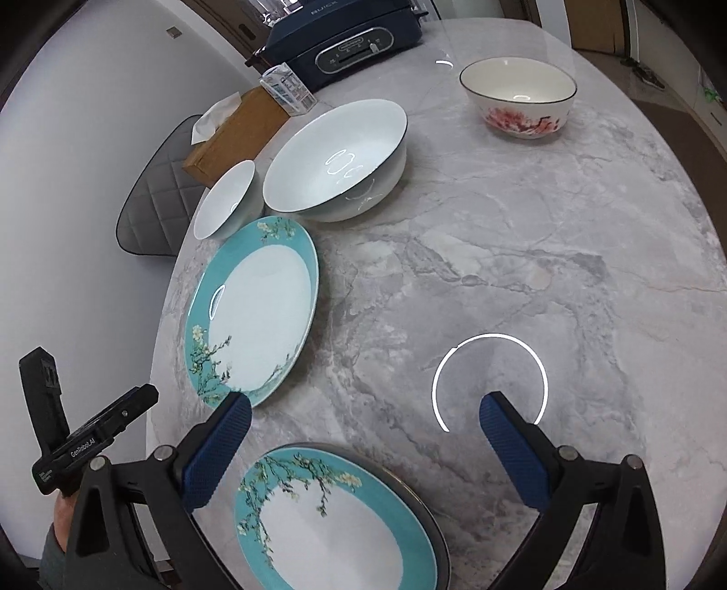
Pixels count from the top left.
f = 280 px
Which is the far one, point [250, 387] or point [385, 400]? Reply in plain English.
Answer: Seen from the camera, of point [250, 387] and point [385, 400] the further one is point [250, 387].
Could you estimate how far point [209, 317] is from the camera? [inches] Reply in plain English.
Answer: Point [209, 317] is at a depth of 12.2 in.
Estimate the camera's range to point [445, 374]. [inches] Reply in plain English.
Answer: Relative to the camera, point [445, 374] sits at a depth of 7.1 in.
